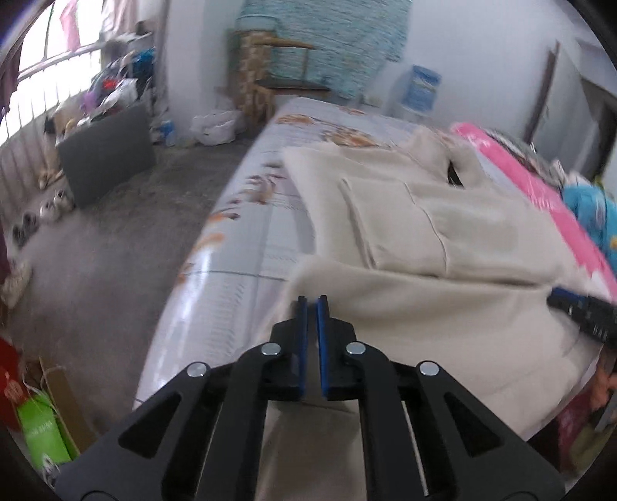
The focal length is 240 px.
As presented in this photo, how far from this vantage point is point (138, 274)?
2.113 ft

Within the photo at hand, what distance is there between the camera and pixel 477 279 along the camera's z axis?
0.158 meters

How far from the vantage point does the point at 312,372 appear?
0.340 ft

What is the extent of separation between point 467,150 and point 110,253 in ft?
3.669

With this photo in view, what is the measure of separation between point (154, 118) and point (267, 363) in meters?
1.949

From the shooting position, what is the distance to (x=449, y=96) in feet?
4.918

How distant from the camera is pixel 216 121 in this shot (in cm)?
127.8

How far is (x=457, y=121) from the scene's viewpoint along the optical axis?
5.357ft

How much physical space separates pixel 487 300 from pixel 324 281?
139 mm

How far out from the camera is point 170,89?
1.135 metres

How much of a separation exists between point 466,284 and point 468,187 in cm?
23.3

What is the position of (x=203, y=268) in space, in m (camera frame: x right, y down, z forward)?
(-0.075, 0.016, 0.155)

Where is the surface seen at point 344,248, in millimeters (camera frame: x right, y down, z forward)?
(23, 2, 161)

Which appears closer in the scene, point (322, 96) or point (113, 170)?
point (113, 170)

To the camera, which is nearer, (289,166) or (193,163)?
(289,166)

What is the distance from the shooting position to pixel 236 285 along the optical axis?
14.5cm

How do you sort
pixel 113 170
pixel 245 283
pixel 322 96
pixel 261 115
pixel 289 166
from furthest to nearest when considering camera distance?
pixel 261 115 → pixel 322 96 → pixel 113 170 → pixel 289 166 → pixel 245 283
